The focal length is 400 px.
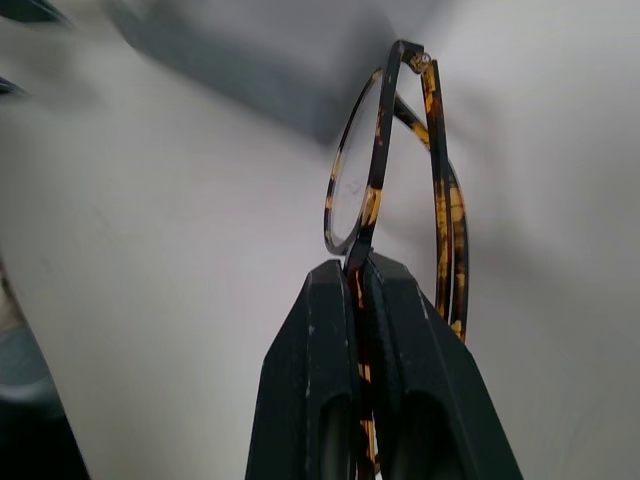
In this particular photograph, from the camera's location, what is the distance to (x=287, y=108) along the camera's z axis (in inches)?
7.80

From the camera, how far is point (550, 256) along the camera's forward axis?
0.136m

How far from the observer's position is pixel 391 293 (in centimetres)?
7.3

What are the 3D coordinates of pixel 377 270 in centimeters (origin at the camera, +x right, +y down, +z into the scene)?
(1.3, 0.6, 8.1)

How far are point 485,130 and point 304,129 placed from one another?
0.264 feet

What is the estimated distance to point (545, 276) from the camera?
0.437 ft

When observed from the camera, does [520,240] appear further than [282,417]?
Yes

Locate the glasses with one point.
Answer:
(375, 172)

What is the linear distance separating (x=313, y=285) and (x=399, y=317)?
0.061 ft

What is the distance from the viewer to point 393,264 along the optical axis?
0.084 m

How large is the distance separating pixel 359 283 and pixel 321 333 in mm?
21

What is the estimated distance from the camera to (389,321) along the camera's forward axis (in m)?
0.069

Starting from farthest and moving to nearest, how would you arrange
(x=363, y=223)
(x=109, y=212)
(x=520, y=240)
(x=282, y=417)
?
(x=109, y=212) > (x=520, y=240) > (x=363, y=223) > (x=282, y=417)

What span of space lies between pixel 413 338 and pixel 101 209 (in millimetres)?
211

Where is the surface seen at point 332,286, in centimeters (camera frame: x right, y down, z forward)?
(0.3, 0.9, 7.7)

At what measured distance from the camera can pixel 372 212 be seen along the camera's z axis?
0.317 feet

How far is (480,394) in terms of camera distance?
0.060 meters

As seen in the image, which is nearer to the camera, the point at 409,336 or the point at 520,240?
the point at 409,336
